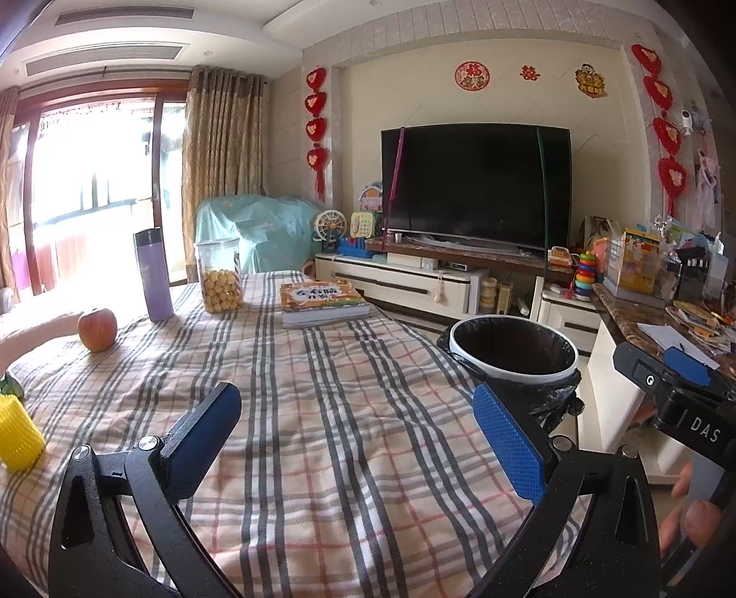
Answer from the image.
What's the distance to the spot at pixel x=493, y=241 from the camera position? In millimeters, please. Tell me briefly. The depth is 1455 mm.
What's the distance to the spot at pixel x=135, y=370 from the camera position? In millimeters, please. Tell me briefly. The depth is 314 mm.
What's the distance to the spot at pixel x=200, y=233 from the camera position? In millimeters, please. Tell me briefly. The depth is 2164 mm.
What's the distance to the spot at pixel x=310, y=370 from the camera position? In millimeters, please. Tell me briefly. The depth is 355 mm.
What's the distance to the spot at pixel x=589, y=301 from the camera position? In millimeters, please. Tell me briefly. The depth is 1038 mm.
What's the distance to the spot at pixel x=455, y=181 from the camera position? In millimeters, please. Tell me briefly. The depth is 1496 mm.
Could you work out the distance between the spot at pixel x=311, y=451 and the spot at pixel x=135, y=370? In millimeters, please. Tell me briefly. It comes to 294 mm.
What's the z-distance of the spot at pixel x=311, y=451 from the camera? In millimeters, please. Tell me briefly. Maybe 232 mm.
